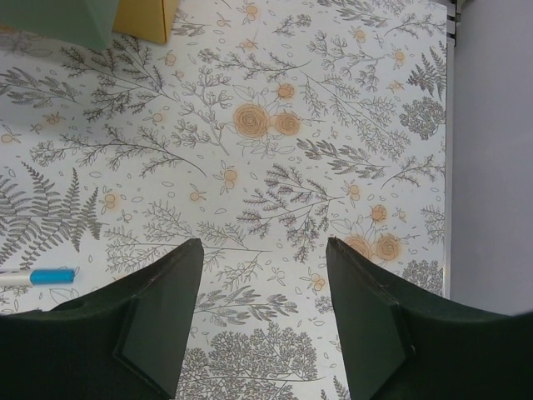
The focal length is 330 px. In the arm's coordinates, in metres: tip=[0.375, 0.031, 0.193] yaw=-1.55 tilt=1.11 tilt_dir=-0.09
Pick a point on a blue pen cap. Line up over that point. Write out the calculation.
Blue pen cap: pixel (42, 277)
Where the gripper would land: (226, 263)
Gap right in the image ≈ -0.156 m
Gap up in the image ≈ -0.015 m
Image right, in the arm's axes = (cos(yaw), sin(yaw)) = (cos(-1.55), sin(-1.55)) = (0.021, -1.000)
Image up, in the arm's axes = (-sin(yaw), cos(yaw)) = (1.000, 0.021)
Move = gap right × image right + gap up × image up = -0.156 × (0.021, -1.000) + (-0.015) × (1.000, 0.021) = (-0.018, 0.156) m
New position = tip + move = (0.375, 0.031) + (-0.018, 0.156) = (0.357, 0.187) m
Distance to move = √((-0.018)² + 0.156²) = 0.157 m
Already lined up (within 0.02 m)? 0.157 ≥ 0.02, so no
